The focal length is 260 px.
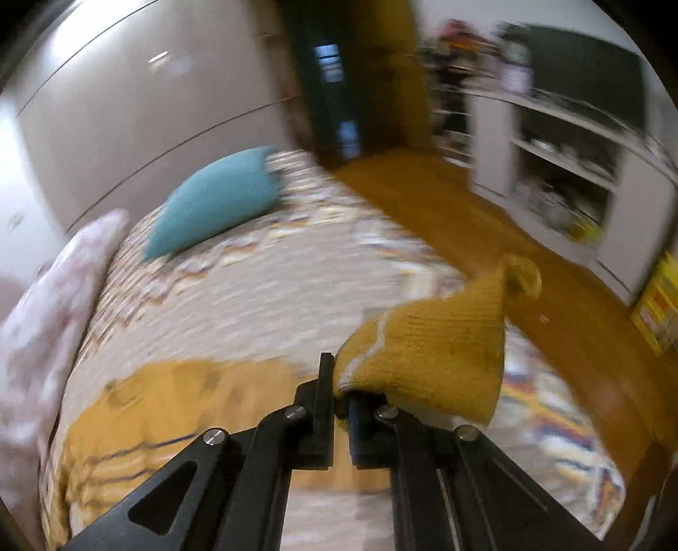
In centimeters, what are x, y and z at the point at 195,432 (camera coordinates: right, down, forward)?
(-15.8, 16.0, 23.2)

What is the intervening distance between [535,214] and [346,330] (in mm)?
1290

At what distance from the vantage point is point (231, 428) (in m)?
0.232

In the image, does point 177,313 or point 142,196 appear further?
point 142,196

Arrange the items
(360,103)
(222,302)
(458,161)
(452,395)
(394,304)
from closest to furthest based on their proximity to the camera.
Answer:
1. (452,395)
2. (394,304)
3. (222,302)
4. (458,161)
5. (360,103)

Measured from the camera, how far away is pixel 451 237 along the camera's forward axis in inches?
46.78

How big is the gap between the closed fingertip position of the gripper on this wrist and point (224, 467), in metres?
0.080

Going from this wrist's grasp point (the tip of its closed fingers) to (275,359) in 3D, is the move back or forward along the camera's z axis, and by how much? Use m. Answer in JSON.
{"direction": "forward", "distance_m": 0.175}

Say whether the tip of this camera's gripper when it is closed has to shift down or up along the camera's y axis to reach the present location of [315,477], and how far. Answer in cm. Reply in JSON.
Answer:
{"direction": "down", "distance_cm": 13.6}

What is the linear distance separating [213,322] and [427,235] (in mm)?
1138

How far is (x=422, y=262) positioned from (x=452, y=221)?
109.6 cm

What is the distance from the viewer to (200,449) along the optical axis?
59 mm

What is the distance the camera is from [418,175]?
1.741 metres

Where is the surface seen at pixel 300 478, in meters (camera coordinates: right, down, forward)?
(-0.032, 0.177, 0.198)

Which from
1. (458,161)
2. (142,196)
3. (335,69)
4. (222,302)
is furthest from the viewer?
(335,69)

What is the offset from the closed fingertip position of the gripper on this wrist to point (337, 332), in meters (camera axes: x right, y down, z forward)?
(0.002, 0.014, 0.178)

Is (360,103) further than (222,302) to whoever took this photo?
Yes

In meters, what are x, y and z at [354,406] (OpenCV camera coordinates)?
(0.007, 0.041, 0.086)

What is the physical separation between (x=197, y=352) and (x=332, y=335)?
0.691 ft

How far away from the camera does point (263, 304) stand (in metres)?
0.376

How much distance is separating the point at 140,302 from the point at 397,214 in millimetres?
1330

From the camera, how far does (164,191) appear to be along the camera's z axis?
152.9 centimetres

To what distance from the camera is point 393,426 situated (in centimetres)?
7.3

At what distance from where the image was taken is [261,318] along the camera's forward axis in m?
0.359

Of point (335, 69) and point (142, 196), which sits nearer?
point (142, 196)

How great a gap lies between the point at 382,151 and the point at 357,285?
2398 millimetres

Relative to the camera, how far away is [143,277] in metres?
0.594
